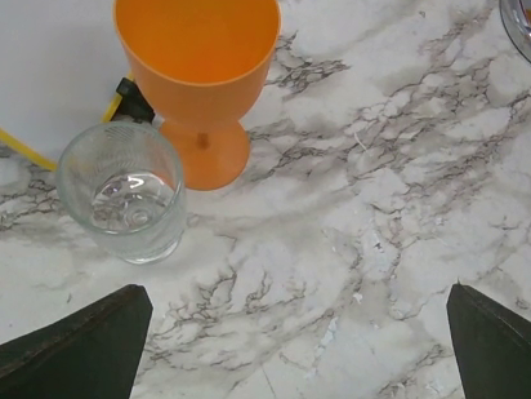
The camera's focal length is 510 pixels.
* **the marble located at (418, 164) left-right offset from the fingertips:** right: 3.7 in
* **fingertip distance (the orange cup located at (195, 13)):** 8.8 in
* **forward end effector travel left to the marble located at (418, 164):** 10.1 in
